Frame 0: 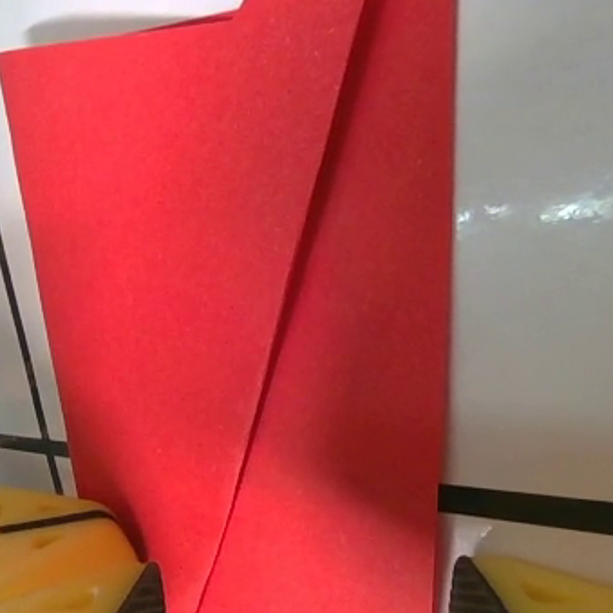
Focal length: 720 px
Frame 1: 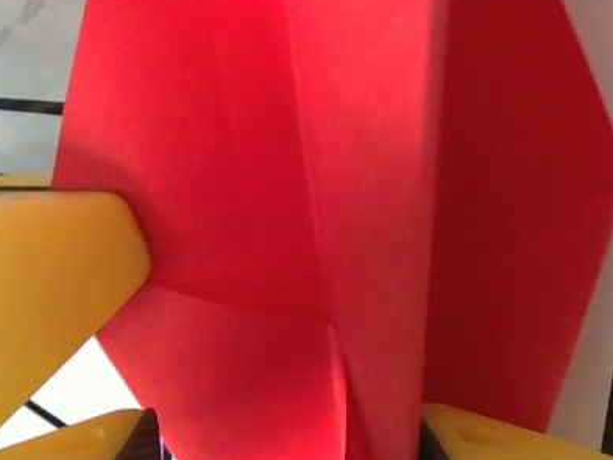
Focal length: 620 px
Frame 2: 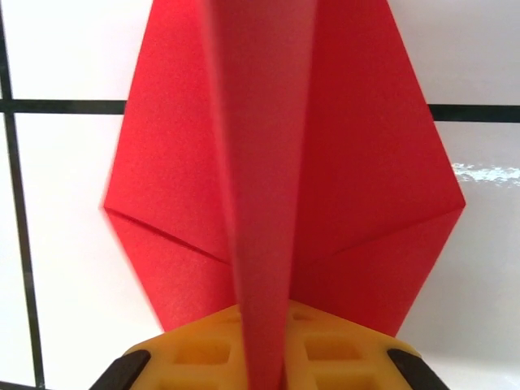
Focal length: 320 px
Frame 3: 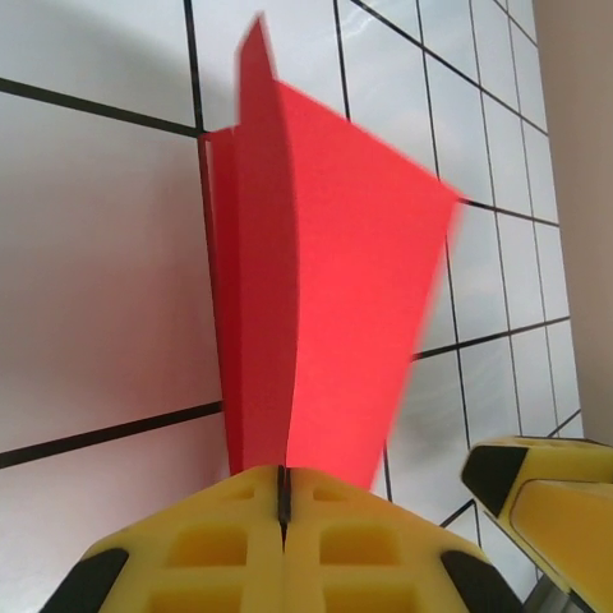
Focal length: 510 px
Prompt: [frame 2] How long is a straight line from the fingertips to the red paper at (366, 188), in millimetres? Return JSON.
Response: {"result_mm": 46}

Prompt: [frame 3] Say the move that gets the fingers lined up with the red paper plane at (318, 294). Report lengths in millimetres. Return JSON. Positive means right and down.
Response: {"right_mm": 8, "down_mm": -20}

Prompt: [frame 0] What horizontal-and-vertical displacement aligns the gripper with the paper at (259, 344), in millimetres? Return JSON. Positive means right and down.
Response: {"right_mm": -7, "down_mm": -23}

